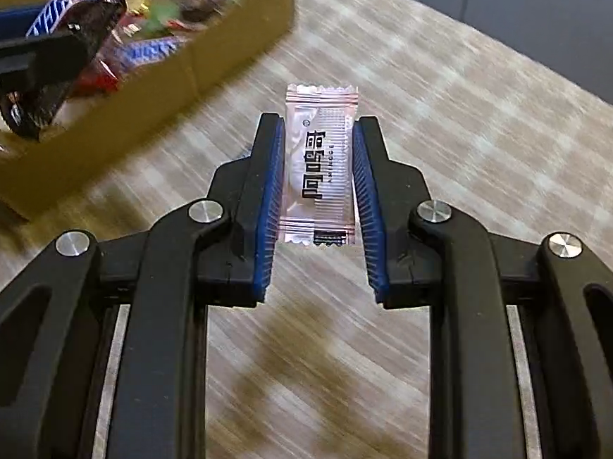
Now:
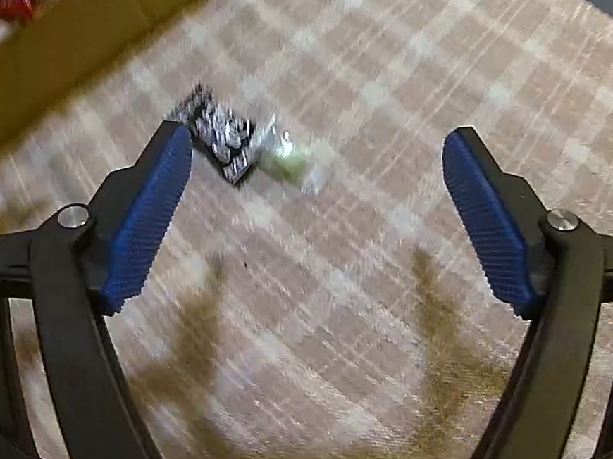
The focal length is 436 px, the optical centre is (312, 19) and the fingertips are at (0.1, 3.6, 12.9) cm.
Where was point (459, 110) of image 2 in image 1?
[453, 156]
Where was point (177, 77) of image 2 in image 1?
[226, 137]
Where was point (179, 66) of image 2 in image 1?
[227, 128]
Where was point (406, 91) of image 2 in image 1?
[411, 143]
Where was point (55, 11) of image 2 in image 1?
[134, 85]
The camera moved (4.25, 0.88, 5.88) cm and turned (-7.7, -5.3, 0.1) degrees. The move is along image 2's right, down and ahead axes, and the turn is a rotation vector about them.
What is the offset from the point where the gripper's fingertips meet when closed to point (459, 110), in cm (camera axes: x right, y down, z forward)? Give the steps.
In image 1: (453, 156)
Lens distortion: too large to triangulate
Estimated depth: about 19.7 cm
Right of the camera: about 7.0 cm
Down from the camera: about 4.3 cm
From the fingertips = (right, down, depth) - fingertips = (7.0, 4.3, 19.7) - (0.1, 3.6, 12.9) = (6.9, 0.7, 6.8) cm
Between the fingers? no
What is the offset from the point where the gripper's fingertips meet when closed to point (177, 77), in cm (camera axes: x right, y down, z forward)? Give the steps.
In image 1: (226, 137)
Lens distortion: small
With the camera's turn undone = (226, 137) rotated by (7.7, 5.3, -0.1) degrees = (269, 75)
Parallax in x = 269 - 177 = 92 px
Pixels from centre = 269 - 312 = -43 px
Depth = (focal length * move right - pixels from centre * move ahead) / parallax = (436 * 4.25 - (-43) * 5.88) / 92 = (1853 - (-252.84)) / 92 = 2105.84 / 92 = 22.9 cm
Right of the camera: about -7.4 cm
Down from the camera: about 3.2 cm
From the fingertips = (right, down, depth) - fingertips = (-7.4, 3.2, 22.9) - (0.1, 3.6, 12.9) = (-7.5, -0.4, 10.0) cm
Between the fingers? no
